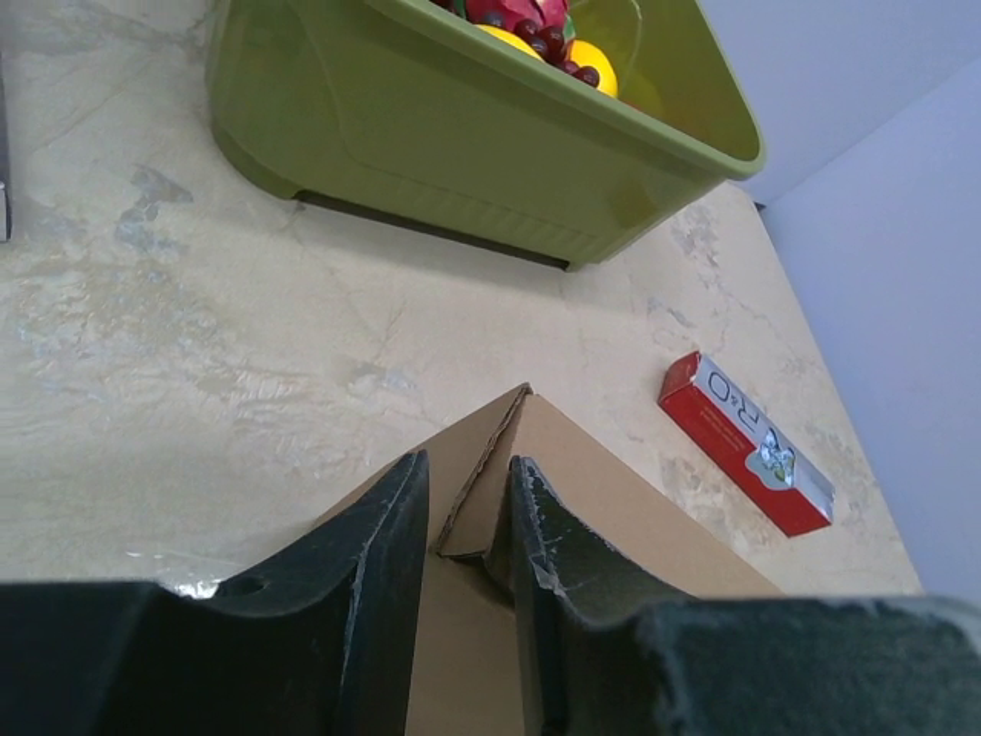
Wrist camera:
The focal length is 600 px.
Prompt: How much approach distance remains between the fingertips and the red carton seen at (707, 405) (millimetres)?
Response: ~229 millimetres

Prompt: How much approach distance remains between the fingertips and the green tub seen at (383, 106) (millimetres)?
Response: ~229 millimetres

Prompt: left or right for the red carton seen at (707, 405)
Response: right

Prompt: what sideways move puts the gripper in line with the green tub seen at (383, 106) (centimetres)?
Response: left: 5.1 centimetres

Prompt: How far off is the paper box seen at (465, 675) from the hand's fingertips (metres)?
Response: ~0.055 metres

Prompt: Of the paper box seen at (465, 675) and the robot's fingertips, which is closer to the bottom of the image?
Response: the paper box seen at (465, 675)

